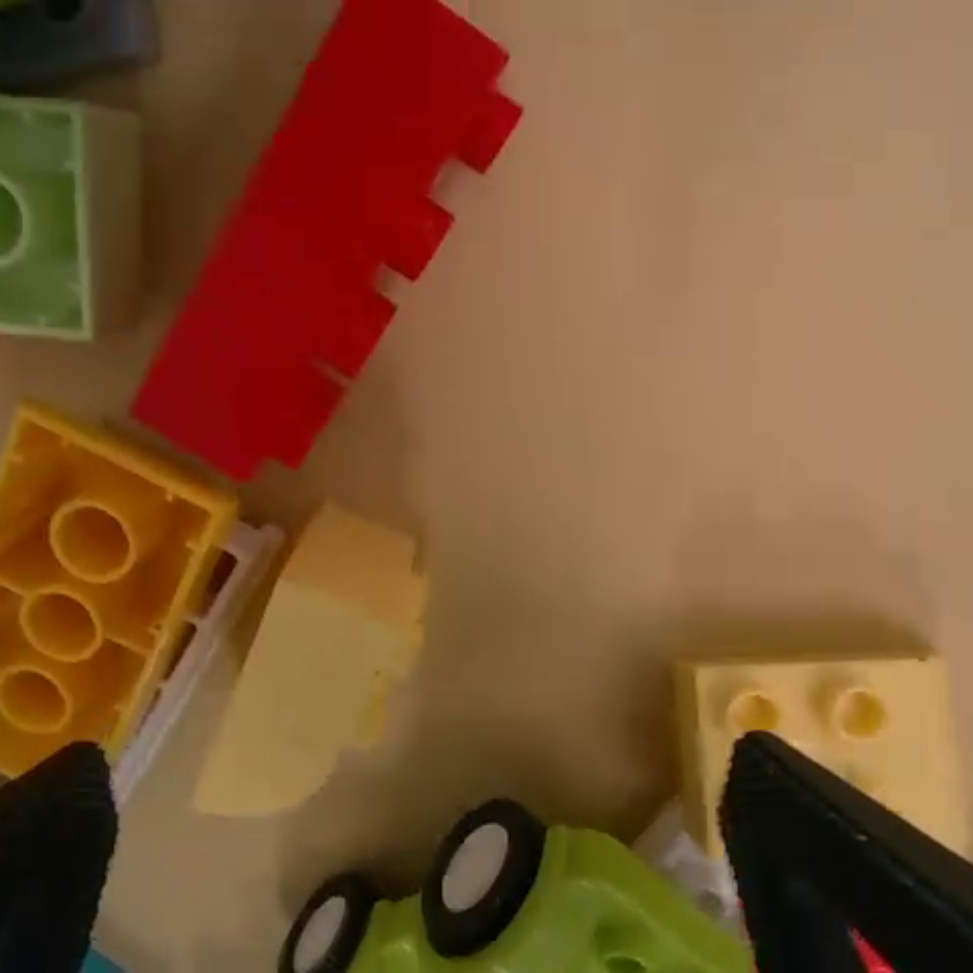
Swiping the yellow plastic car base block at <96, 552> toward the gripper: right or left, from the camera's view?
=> right
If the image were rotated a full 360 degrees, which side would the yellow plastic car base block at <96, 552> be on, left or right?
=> left
